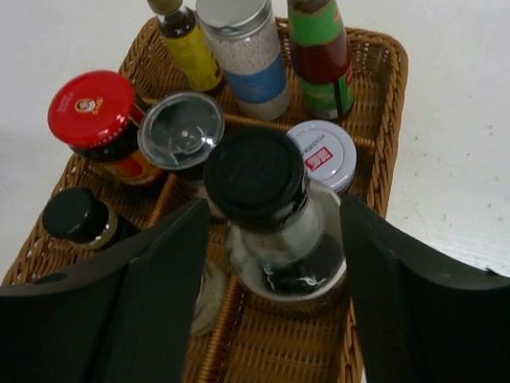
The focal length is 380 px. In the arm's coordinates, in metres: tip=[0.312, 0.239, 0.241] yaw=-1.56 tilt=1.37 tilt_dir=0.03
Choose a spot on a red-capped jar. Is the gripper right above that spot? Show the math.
Red-capped jar: pixel (96, 113)
Going straight down, the gripper lands at: (273, 204)
Gap right in the image ≈ -0.144 m
Gap up in the image ≈ 0.107 m
Image right, in the arm's axes = (cos(yaw), sin(yaw)) = (cos(-1.56), sin(-1.56)) = (0.011, -1.000)
Image up, in the arm's axes = (-sin(yaw), cos(yaw)) = (1.000, 0.011)
Move = gap right · image right + gap up · image up = -0.144 · (0.011, -1.000) + 0.107 · (1.000, 0.011) = (0.105, 0.145) m
Goal = tip + move = (0.312, 0.239) + (0.105, 0.145) = (0.417, 0.384) m
Distance to move = √(0.105² + 0.145²) = 0.179 m
Lined up (within 0.02 m)? 0.179 ≥ 0.02, so no
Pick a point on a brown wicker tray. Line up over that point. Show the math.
Brown wicker tray: pixel (258, 344)
Going straight down, the gripper lands at: (273, 204)
Gap right in the image ≈ -0.047 m
Gap up in the image ≈ -0.041 m
Image right, in the arm's axes = (cos(yaw), sin(yaw)) = (cos(-1.56), sin(-1.56)) = (0.011, -1.000)
Image up, in the arm's axes = (-sin(yaw), cos(yaw)) = (1.000, 0.011)
Move = gap right · image right + gap up · image up = -0.047 · (0.011, -1.000) + (-0.041) · (1.000, 0.011) = (-0.042, 0.047) m
Goal = tip + move = (0.312, 0.239) + (-0.042, 0.047) = (0.270, 0.286) m
Distance to move = √((-0.042)² + 0.047²) = 0.063 m
Lined up already (within 0.02 m)? 0.063 ≥ 0.02, so no
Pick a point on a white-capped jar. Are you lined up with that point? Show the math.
White-capped jar: pixel (232, 4)
Going straight down, the gripper lands at: (273, 204)
Gap right in the image ≈ -0.041 m
Gap up in the image ≈ 0.184 m
Image right, in the arm's axes = (cos(yaw), sin(yaw)) = (cos(-1.56), sin(-1.56)) = (0.011, -1.000)
Image up, in the arm's axes = (-sin(yaw), cos(yaw)) = (1.000, 0.011)
Move = gap right · image right + gap up · image up = -0.041 · (0.011, -1.000) + 0.184 · (1.000, 0.011) = (0.184, 0.043) m
Goal = tip + move = (0.312, 0.239) + (0.184, 0.043) = (0.496, 0.282) m
Distance to move = √(0.184² + 0.043²) = 0.189 m
Lined up (within 0.02 m)? 0.189 ≥ 0.02, so no
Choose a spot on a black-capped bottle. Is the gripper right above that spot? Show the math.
Black-capped bottle: pixel (75, 217)
Going straight down, the gripper lands at: (273, 204)
Gap right in the image ≈ -0.165 m
Gap up in the image ≈ 0.039 m (as if seen from straight overhead; perspective puts the point's pixel below the landing spot)
Image right, in the arm's axes = (cos(yaw), sin(yaw)) = (cos(-1.56), sin(-1.56)) = (0.011, -1.000)
Image up, in the arm's axes = (-sin(yaw), cos(yaw)) = (1.000, 0.011)
Move = gap right · image right + gap up · image up = -0.165 · (0.011, -1.000) + 0.039 · (1.000, 0.011) = (0.037, 0.165) m
Goal = tip + move = (0.312, 0.239) + (0.037, 0.165) = (0.349, 0.404) m
Distance to move = √(0.037² + 0.165²) = 0.169 m
Lined up (within 0.02 m)? 0.169 ≥ 0.02, so no
